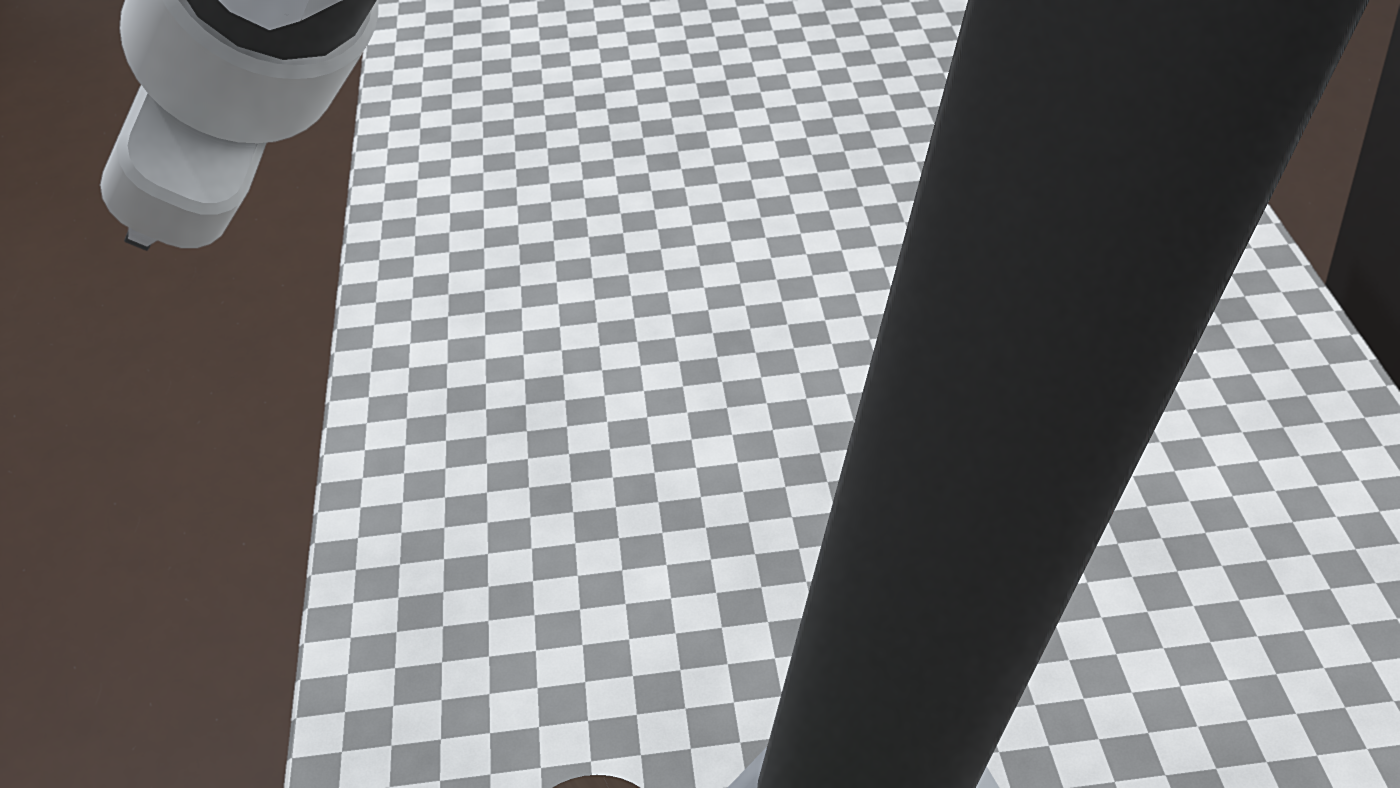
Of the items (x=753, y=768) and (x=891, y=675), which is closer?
(x=891, y=675)

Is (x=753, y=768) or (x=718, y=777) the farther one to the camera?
(x=718, y=777)

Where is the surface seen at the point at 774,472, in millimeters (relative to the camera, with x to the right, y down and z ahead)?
(39, 41, 810)

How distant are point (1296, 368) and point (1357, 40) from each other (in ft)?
6.259

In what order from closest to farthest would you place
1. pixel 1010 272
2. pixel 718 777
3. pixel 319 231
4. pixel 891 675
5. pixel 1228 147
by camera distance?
pixel 1228 147
pixel 1010 272
pixel 891 675
pixel 718 777
pixel 319 231

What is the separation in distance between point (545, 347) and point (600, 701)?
26.2cm

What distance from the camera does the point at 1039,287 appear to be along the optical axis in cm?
27.2

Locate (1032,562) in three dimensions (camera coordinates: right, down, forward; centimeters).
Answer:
(7.2, 3.6, 33.1)

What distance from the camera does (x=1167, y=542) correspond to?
75.8cm

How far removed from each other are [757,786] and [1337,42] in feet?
1.052

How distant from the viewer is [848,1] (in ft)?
3.938

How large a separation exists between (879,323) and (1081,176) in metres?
0.648

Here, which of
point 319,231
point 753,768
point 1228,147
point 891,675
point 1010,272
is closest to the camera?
point 1228,147

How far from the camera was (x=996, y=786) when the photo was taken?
19.73 inches

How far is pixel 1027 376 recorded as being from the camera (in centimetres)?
28.7

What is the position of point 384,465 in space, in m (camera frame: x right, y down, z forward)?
(-0.171, 0.039, 0.831)

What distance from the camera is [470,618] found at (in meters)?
0.746

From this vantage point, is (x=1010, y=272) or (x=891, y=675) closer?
(x=1010, y=272)

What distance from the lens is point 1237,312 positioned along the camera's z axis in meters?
0.888

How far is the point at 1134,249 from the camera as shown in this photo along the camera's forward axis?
261mm

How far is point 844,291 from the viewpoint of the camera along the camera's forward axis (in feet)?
3.030

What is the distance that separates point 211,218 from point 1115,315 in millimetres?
321

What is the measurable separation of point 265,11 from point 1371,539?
0.586 meters
